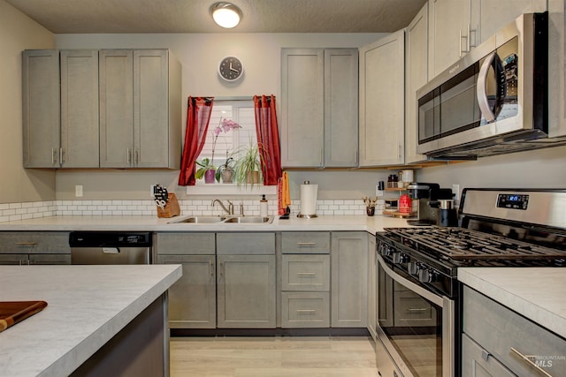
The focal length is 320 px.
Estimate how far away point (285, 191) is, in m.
2.883
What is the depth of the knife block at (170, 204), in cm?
289.6
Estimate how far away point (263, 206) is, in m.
2.951
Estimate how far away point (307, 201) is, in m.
2.906
